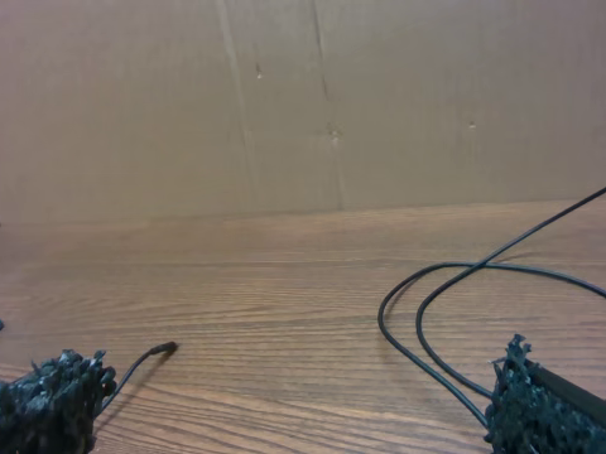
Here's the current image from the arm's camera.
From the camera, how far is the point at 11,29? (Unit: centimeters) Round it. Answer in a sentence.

The point at 11,29 appears at a camera distance of 70 cm.

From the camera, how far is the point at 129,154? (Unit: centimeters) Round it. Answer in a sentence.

The point at 129,154 appears at a camera distance of 74 cm.

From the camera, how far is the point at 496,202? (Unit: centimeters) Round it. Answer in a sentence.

The point at 496,202 appears at a camera distance of 58 cm.

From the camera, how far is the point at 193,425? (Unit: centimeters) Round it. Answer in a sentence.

The point at 193,425 appears at a camera distance of 33 cm.

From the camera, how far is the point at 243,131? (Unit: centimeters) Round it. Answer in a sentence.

The point at 243,131 appears at a camera distance of 66 cm.

